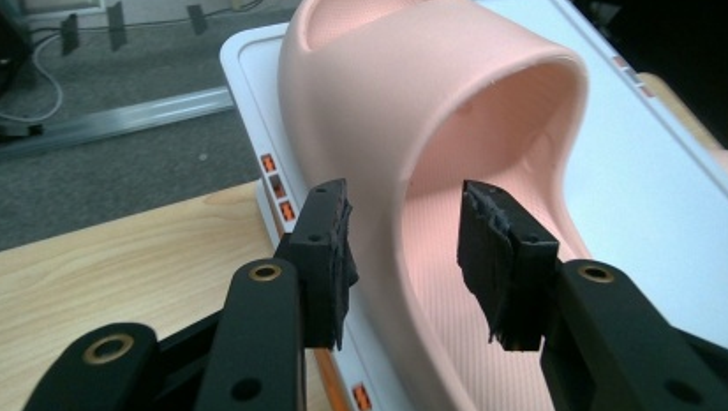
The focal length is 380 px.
For this image, determine the depth of the spot at pixel (584, 281). (Unit: cm) Just the number.
Answer:
6.9
How much farther away does the spot at pixel (57, 163) sit than the spot at pixel (148, 212)? (Unit: cm) Just the number.
Answer:
68.7
Seen from the camera, which is farther off, the spot at pixel (489, 133) or the spot at pixel (168, 20)?
Answer:
spot at pixel (168, 20)
How far does the camera sit from the spot at pixel (298, 152)? (Unit: cm) Just the number.
Answer:
17.8
What distance separates the spot at pixel (601, 60) from the camera? (Unit: cm) Just the number.
Answer:
24.7
